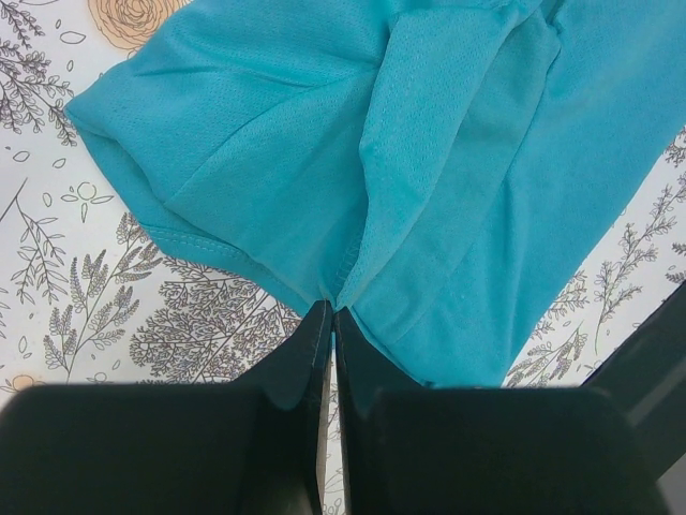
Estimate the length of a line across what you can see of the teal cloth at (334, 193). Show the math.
True span ≈ 26.1 cm
Edges: (120, 193), (631, 193)
Span in pixels = 631 - 120 = 511 px
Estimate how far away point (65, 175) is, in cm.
19.1
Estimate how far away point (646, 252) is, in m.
0.263
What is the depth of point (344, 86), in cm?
18.0
